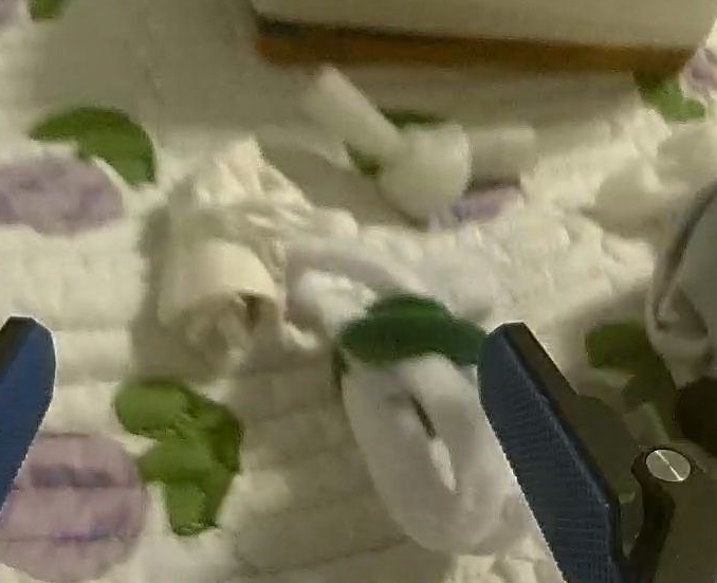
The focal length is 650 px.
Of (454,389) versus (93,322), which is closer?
(454,389)

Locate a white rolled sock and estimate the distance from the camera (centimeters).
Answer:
(423, 452), 13.6 centimeters

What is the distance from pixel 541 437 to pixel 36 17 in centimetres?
23.2

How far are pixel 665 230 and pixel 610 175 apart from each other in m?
0.03

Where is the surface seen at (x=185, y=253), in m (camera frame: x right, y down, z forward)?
(-0.044, -0.009, 0.162)

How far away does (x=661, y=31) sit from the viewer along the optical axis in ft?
0.80

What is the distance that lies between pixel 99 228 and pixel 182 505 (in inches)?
3.32

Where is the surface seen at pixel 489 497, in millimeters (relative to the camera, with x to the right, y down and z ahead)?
(27, 43, 127)

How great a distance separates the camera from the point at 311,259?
163 millimetres

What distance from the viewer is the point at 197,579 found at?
13.3 cm

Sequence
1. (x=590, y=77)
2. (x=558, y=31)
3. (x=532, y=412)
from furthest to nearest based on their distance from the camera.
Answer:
(x=590, y=77), (x=558, y=31), (x=532, y=412)

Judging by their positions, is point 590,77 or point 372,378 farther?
point 590,77

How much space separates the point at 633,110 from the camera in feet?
0.88

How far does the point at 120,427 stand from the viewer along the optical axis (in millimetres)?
150

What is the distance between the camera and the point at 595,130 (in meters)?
0.26

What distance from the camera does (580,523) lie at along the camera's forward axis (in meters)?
0.08

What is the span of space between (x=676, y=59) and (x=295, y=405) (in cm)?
23.8

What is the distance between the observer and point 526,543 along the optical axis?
0.14m
